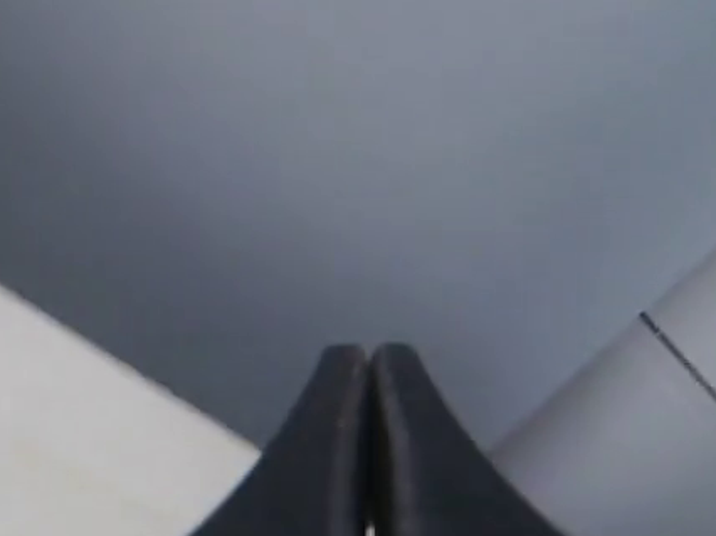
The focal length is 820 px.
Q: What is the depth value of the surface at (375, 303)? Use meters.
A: approximately 1.219 meters
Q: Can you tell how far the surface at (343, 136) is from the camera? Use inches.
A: approximately 42.7 inches
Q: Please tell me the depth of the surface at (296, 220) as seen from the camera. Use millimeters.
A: approximately 1120 millimeters
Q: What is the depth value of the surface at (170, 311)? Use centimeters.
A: approximately 112.2 centimeters
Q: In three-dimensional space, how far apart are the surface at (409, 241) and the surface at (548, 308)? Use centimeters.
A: approximately 27.9 centimeters
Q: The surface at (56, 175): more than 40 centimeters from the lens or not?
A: yes
